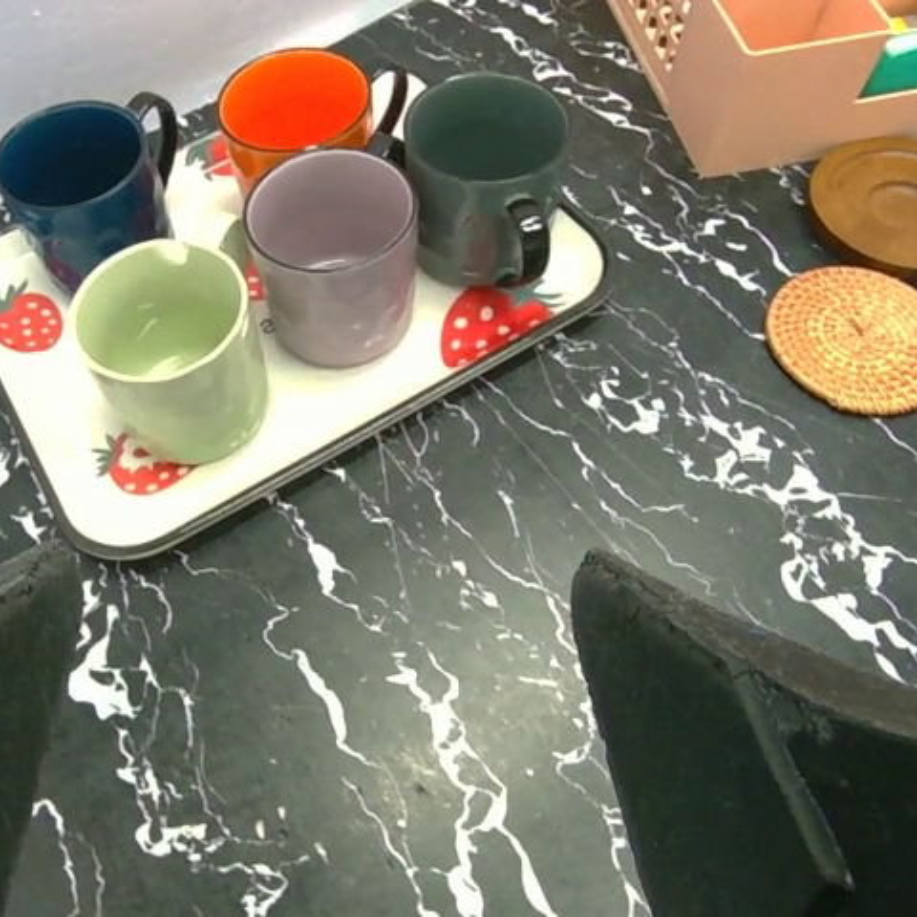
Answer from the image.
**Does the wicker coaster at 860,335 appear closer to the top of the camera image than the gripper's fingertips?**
Yes

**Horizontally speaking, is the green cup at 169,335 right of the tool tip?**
No

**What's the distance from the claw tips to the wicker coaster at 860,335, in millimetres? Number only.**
433

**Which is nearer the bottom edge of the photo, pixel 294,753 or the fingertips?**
Pixel 294,753

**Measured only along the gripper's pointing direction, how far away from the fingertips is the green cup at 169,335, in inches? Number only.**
10

